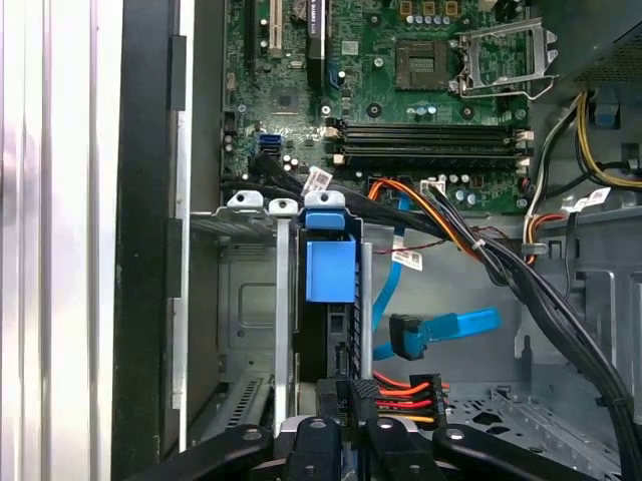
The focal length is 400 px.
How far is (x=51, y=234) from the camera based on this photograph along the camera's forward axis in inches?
12.93

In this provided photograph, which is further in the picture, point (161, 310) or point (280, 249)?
point (280, 249)

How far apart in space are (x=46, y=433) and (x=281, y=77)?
13.69 inches

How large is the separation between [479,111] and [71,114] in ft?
1.111

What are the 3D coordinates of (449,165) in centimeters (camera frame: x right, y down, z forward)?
(10.0, -6.1, 30.4)

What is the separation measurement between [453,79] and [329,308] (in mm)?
239

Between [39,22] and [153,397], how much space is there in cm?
35.4

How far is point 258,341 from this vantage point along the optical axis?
323 millimetres

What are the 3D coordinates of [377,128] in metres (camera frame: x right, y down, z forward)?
(0.046, -0.091, 0.309)

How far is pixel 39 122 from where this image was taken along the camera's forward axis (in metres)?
0.332

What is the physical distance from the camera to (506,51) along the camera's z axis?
0.320m

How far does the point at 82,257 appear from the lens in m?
0.328

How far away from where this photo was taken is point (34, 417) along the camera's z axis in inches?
12.72

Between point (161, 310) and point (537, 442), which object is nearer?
point (161, 310)

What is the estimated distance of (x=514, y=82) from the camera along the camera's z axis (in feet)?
0.988

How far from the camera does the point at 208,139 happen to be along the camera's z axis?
26.4cm
